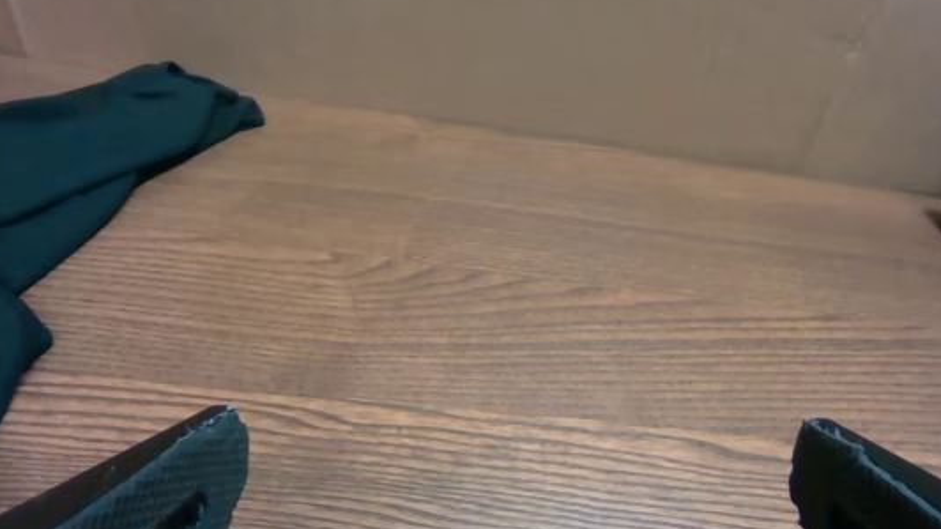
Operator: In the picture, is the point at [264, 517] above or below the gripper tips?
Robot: below
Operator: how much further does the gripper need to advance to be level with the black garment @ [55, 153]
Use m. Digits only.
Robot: 0.294
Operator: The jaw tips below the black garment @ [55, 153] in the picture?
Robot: yes
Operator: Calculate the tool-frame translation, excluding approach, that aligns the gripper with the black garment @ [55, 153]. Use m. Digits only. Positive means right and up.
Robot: [-0.313, -0.045]
